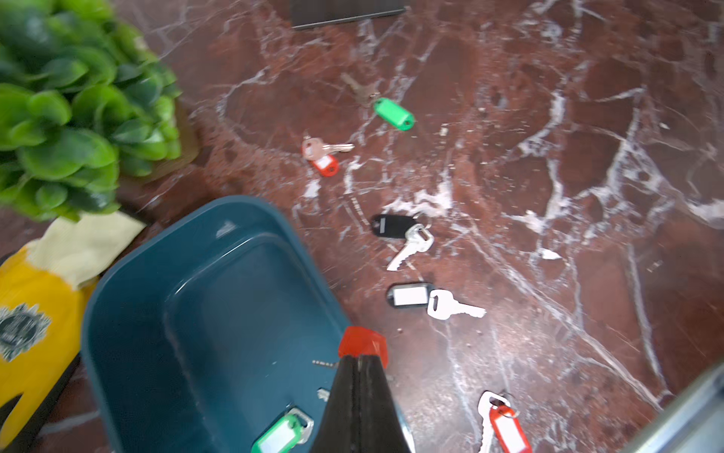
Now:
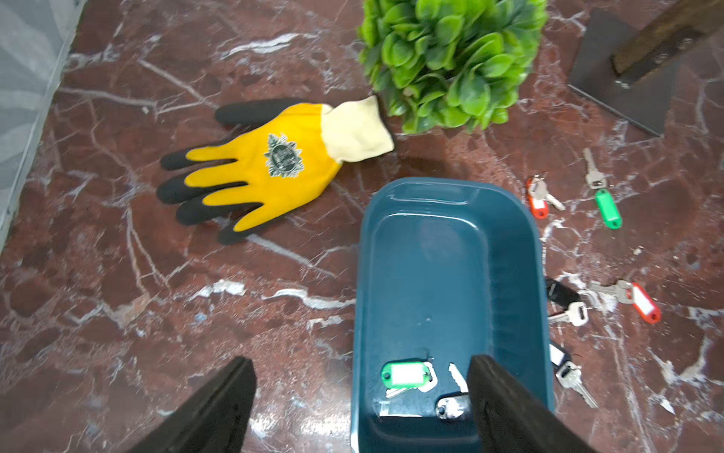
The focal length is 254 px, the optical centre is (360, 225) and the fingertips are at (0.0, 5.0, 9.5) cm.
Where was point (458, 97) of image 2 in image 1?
[65, 162]
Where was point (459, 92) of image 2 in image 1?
[61, 157]
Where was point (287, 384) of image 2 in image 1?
out of view
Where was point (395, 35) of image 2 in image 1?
out of view
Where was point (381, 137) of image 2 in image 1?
[122, 224]
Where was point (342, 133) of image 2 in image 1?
[74, 251]
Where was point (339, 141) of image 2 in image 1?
[75, 263]
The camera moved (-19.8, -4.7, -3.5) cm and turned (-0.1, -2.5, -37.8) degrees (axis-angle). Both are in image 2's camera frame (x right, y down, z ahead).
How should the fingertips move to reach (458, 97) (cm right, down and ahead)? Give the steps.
In image 1: (65, 162)
Lens distortion: small
Without the rotation = (65, 162) rotated by (0.1, 2.5, 37.8) degrees = (184, 7)
Parallax in x = 184 - 458 = -274 px
Pixels from centre = 184 - 360 = -176 px
Depth = (focal length · move right - pixels from centre · move ahead) / parallax = (254 · (-19.8) - (-176) · (-3.5)) / (-274) = (-5029.2 - 616) / (-274) = -5645.2 / (-274) = 20.6 cm
Right of the camera ≈ 8.0 cm
Down from the camera ≈ -9.7 cm
From the fingertips = (right, down, depth) - fingertips = (8.0, -9.7, 20.6) - (0.0, 5.0, 9.5) = (8.0, -14.7, 11.1) cm
Between the fingers? no
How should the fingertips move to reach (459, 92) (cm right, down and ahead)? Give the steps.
In image 1: (61, 157)
Lens distortion: small
Without the rotation = (61, 157) rotated by (0.1, 2.5, 37.8) degrees = (184, 1)
Parallax in x = 184 - 459 = -275 px
Pixels from centre = 184 - 360 = -176 px
Depth = (focal length · move right - pixels from centre · move ahead) / parallax = (254 · (-19.8) - (-176) · (-3.5)) / (-275) = (-5029.2 - 616) / (-275) = -5645.2 / (-275) = 20.5 cm
Right of the camera ≈ 8.0 cm
Down from the camera ≈ -10.0 cm
From the fingertips = (right, down, depth) - fingertips = (8.0, -10.0, 20.5) - (0.0, 5.0, 9.5) = (8.0, -15.0, 11.0) cm
Between the fingers? no
